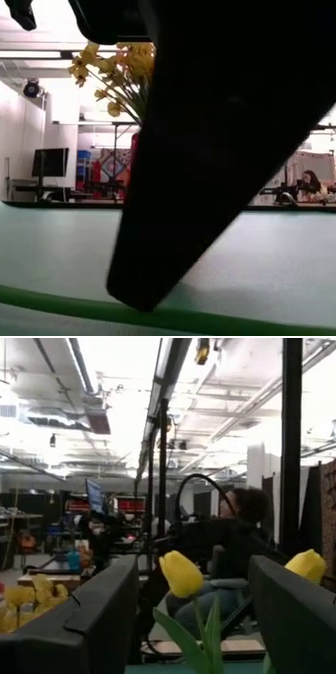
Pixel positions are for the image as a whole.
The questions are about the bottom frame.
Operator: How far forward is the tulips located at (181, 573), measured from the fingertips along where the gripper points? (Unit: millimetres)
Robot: 158
